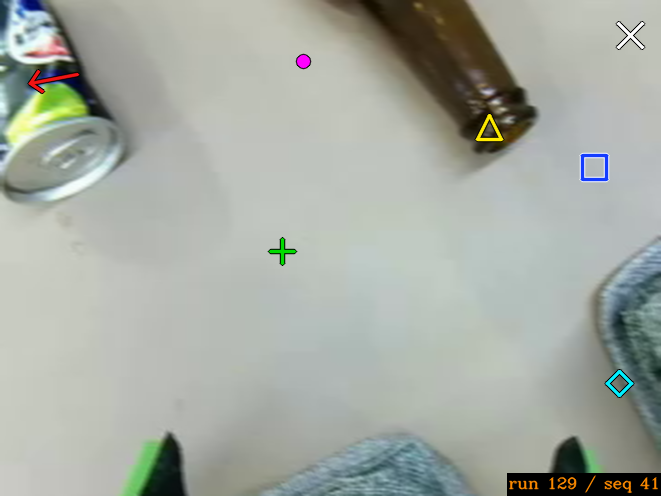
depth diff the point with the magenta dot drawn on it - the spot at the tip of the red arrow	3.4cm.
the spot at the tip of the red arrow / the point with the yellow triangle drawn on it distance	16.7cm.
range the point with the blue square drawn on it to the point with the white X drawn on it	6.2cm.
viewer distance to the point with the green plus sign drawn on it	24.8cm.
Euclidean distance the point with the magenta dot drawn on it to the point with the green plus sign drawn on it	7.8cm.
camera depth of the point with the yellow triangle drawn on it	21.9cm.
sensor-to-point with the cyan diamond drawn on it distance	22.3cm.
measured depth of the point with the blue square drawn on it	23.7cm.
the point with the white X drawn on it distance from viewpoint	24.4cm.
